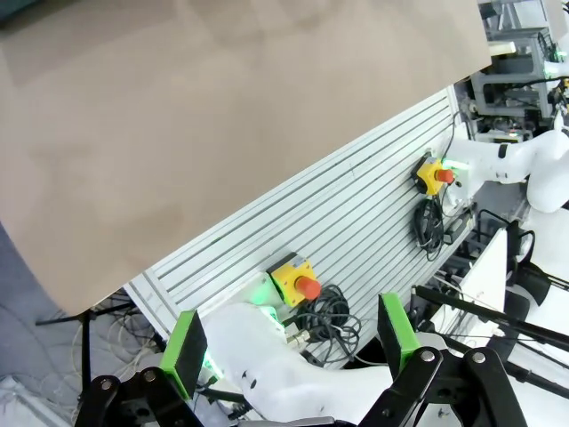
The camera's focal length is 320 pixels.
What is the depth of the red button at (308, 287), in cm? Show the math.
Real span ≈ 5.1 cm
Opposite edges: (295, 281), (319, 293)
Span in the image = √((319 - 295)² + (293 - 281)²) = 27 px
Distance from the camera = focal length × real span / span in the image = 320 × 5.1 / 27 = 60.4 cm
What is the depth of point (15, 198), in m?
0.274
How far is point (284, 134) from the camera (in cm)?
45.1
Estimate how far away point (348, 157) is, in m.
0.710
